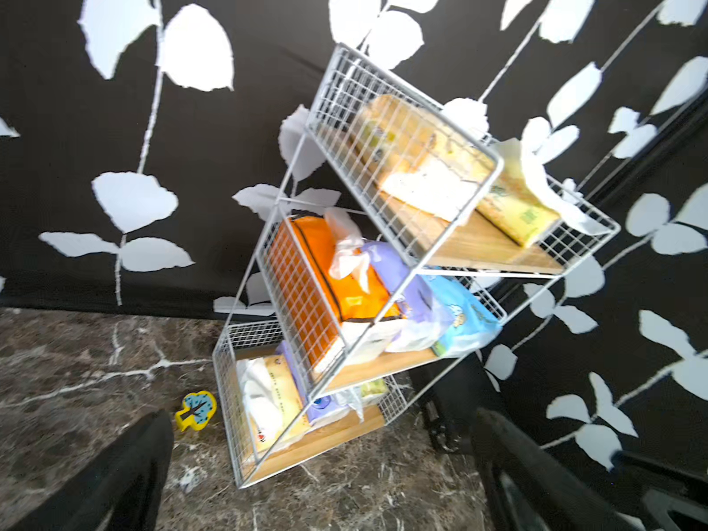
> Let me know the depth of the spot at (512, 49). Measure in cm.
Roughly 43.5 cm.
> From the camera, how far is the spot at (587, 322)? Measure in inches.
29.6 in or so.
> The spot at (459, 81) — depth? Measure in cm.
Its depth is about 44.0 cm.
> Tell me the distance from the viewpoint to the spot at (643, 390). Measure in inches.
Approximately 26.3 in.
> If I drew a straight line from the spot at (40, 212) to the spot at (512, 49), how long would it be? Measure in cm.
Best guess: 67.7 cm.
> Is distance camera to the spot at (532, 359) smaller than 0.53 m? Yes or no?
No.
